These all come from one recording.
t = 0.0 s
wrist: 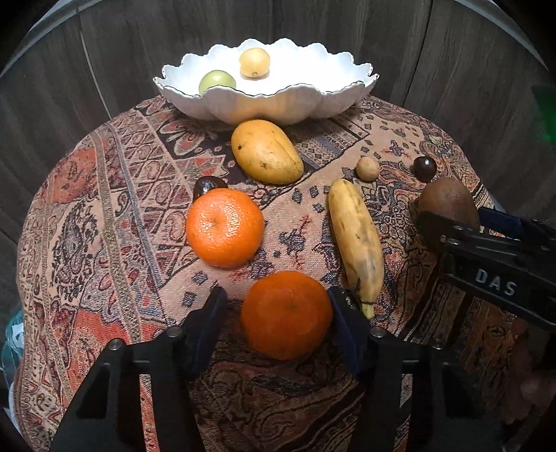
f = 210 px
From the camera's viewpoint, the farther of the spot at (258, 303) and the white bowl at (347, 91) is the white bowl at (347, 91).
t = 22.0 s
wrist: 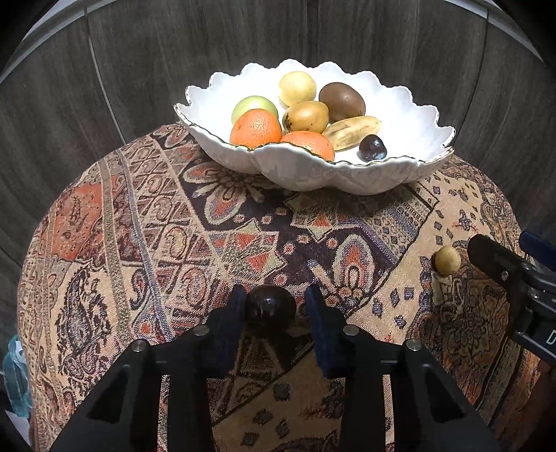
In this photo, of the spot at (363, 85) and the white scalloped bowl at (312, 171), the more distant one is the spot at (363, 85).
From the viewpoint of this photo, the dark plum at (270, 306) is 10 cm away.
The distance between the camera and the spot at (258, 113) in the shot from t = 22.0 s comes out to 15 cm.
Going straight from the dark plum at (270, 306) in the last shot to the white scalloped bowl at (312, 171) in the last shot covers 7 cm.
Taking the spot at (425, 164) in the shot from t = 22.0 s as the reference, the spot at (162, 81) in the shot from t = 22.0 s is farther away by 15 cm.
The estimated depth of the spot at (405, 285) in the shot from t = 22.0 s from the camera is 13 cm.
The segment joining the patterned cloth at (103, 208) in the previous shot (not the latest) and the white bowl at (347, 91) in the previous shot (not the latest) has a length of 25 cm.
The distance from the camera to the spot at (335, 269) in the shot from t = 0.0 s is 14 cm.
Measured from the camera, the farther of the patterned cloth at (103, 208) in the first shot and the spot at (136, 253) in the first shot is the patterned cloth at (103, 208) in the first shot.
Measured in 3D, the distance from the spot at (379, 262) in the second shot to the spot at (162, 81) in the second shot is 41 cm.
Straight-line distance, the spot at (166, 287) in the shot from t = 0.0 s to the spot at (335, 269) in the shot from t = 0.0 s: 11 cm.
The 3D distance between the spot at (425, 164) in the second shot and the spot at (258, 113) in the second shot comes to 13 cm.
